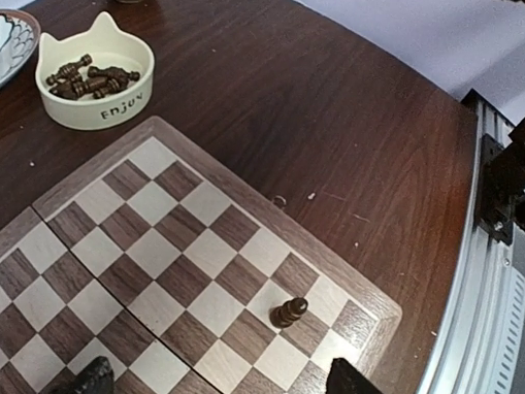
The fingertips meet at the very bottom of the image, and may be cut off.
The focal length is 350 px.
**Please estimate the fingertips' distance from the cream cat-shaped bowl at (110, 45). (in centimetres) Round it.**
38 centimetres

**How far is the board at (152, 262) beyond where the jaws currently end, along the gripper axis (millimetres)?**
142 millimetres

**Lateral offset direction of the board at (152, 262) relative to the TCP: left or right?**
Left

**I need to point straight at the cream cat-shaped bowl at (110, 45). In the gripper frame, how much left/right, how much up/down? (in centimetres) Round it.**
13 centimetres to the left, then 10 centimetres up

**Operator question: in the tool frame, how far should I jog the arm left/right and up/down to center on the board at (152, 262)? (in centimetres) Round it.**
5 centimetres to the left, then 6 centimetres down

